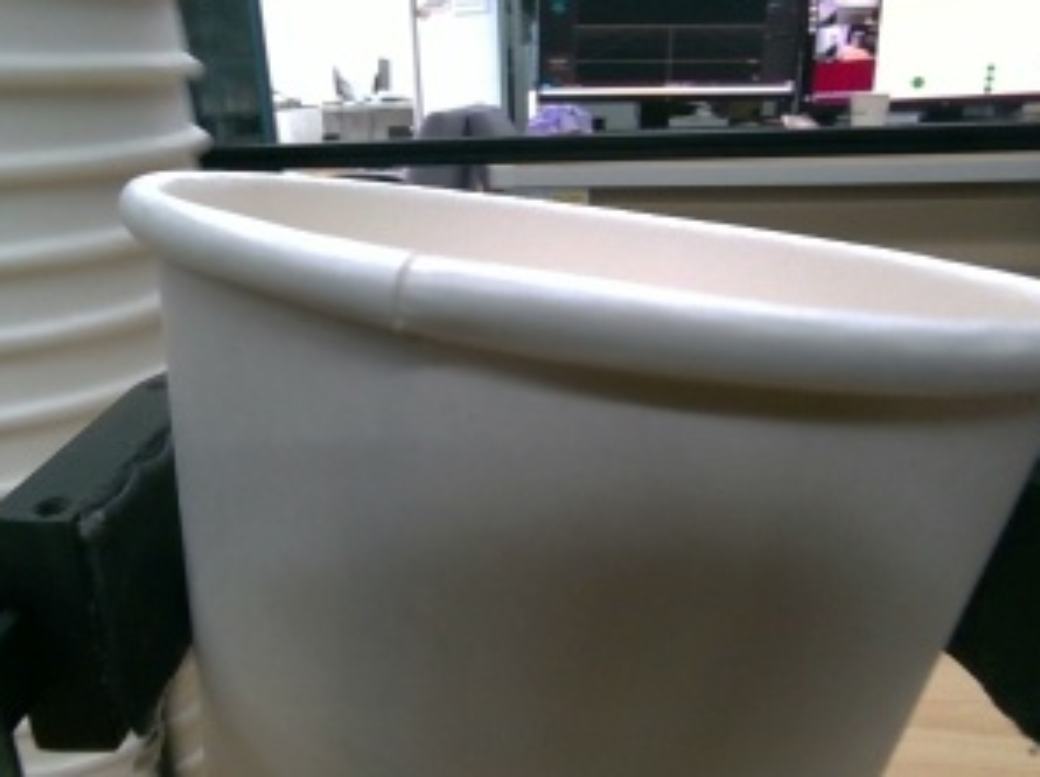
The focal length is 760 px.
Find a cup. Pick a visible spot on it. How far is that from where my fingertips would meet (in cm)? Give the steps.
Where the fingertips would meet: at (544, 401), depth ≈ 11.2 cm
Cup: at (586, 516), depth ≈ 4.9 cm
Ahead = object depth - fingertip depth = 4.9 - 11.2 = -6.3 cm
Right of the fingertips ≈ -0.2 cm
Down from the fingertips ≈ 0.4 cm
Straight-line distance = √(ahead² + right² + down²) = √((-6.3)² + (-0.2)² + 0.4²) = 6.3 cm
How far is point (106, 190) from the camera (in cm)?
13.7
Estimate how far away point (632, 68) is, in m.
1.72
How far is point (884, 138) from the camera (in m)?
1.05
